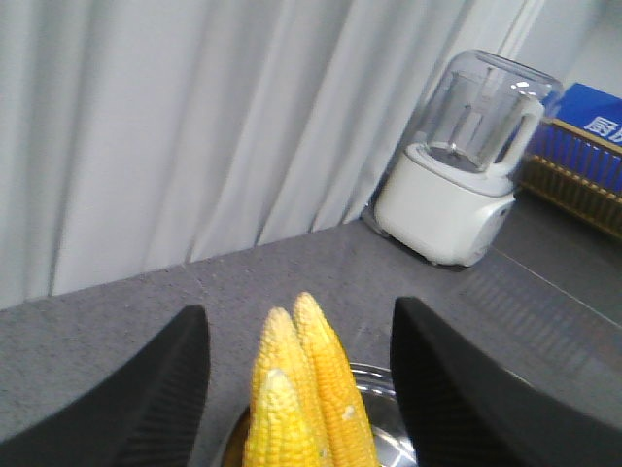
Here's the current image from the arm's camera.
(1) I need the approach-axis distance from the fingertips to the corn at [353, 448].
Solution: Something like 14.6 cm.
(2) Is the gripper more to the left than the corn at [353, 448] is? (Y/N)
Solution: Y
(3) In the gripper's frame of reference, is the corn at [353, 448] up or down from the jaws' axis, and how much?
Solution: Go 19.7 cm down.
